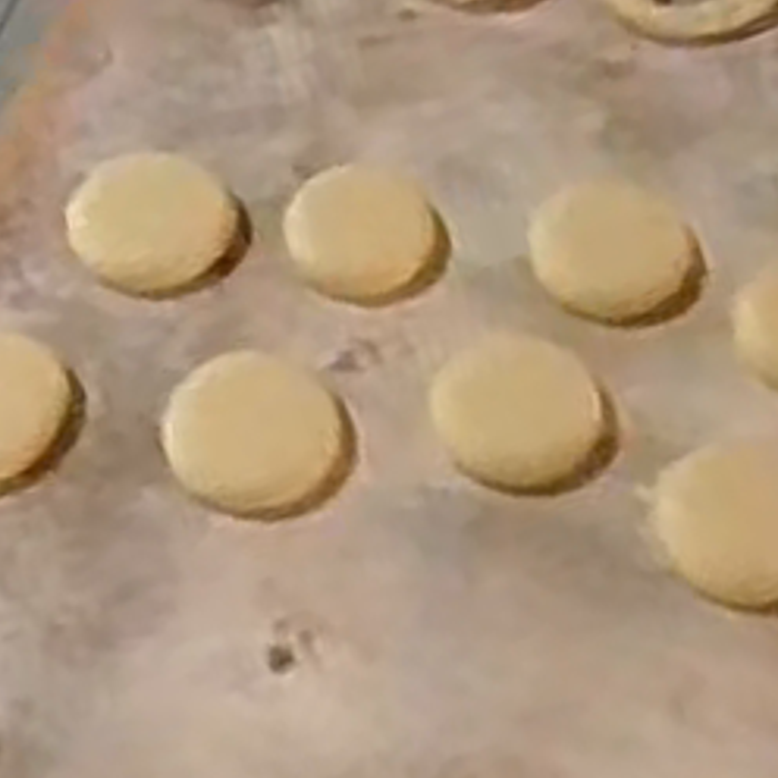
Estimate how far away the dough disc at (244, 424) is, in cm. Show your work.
Endpoints: (159, 434), (348, 434)
True span ≈ 5.7 cm
Span in pixels = 348 - 159 = 189 px
Focal length ≈ 2010 px
Depth = focal length * true span / span in pixels = 2010 * 5.7 / 189 = 60.6 cm
